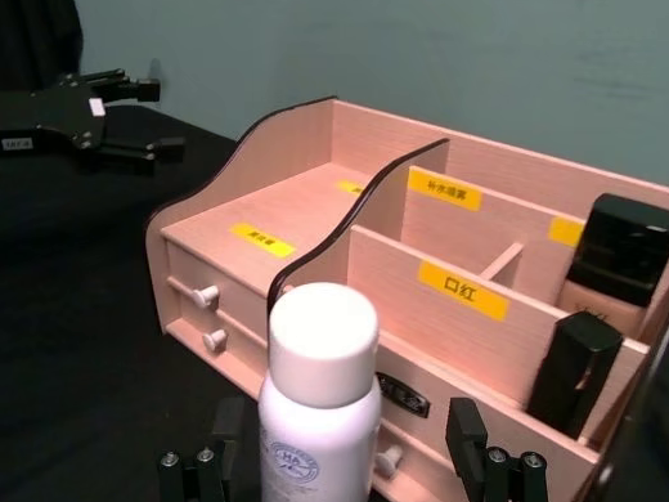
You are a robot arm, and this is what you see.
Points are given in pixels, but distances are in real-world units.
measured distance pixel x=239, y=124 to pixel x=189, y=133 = 8.7 cm
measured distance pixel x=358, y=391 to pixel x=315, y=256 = 12.8 cm
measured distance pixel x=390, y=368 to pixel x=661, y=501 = 16.7 cm
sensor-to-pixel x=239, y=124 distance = 70.4 cm
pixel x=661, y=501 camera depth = 26.5 cm
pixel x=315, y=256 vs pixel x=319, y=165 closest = pixel x=315, y=256
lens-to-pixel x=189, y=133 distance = 73.7 cm
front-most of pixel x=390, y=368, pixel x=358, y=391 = pixel x=358, y=391
